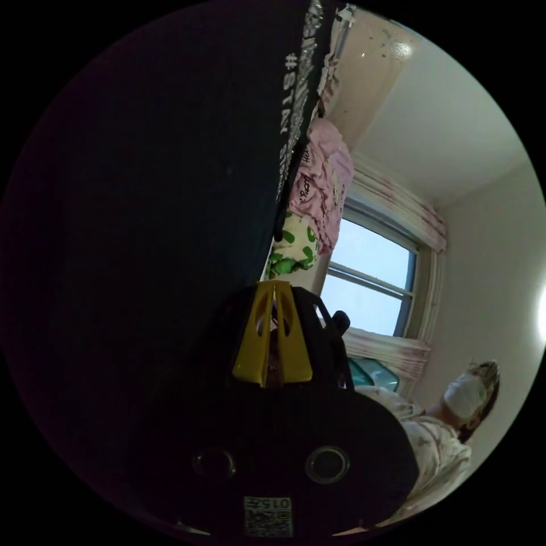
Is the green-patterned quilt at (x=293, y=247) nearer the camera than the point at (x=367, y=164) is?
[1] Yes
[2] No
[1] Yes
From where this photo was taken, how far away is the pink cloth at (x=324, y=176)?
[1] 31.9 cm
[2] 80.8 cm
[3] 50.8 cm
[2] 80.8 cm
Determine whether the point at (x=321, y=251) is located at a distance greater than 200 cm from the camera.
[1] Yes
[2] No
[2] No
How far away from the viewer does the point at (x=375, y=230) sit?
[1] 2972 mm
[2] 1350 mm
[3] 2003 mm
[3] 2003 mm
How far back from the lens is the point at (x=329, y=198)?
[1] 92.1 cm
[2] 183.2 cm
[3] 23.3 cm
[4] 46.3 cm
[1] 92.1 cm
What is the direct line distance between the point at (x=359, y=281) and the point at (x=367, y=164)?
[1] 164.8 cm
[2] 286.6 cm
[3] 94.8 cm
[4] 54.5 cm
[1] 164.8 cm
